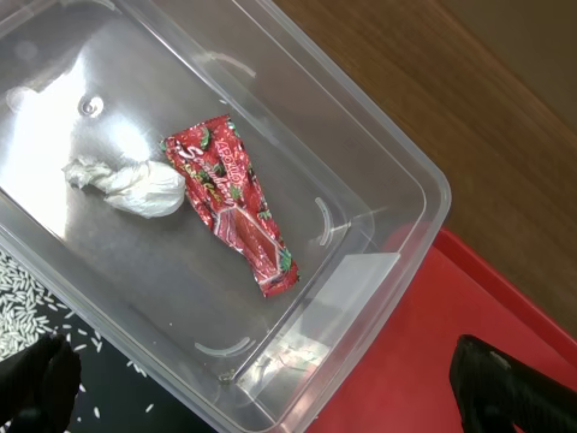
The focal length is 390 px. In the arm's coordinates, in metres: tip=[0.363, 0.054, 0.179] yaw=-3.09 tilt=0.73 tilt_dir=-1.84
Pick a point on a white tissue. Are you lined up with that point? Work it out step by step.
White tissue: pixel (142, 188)
Spot straight below the gripper: (189, 325)
Gap right in the image ≈ -0.038 m
Gap up in the image ≈ 0.085 m
Image right, in the arm's axes = (cos(yaw), sin(yaw)) = (cos(-3.09), sin(-3.09)) = (-0.999, -0.052)
Image up, in the arm's axes = (-sin(yaw), cos(yaw)) = (0.052, -0.999)
Move = gap right * image right + gap up * image up = -0.038 * (-0.999, -0.052) + 0.085 * (0.052, -0.999) = (0.042, -0.083) m
New position = tip + move = (0.363, 0.054) + (0.042, -0.083) = (0.405, -0.029) m
Distance to move = sqrt(0.042^2 + (-0.083)^2) = 0.093 m
Lined up (within 0.02 m)? 0.093 >= 0.02, so no
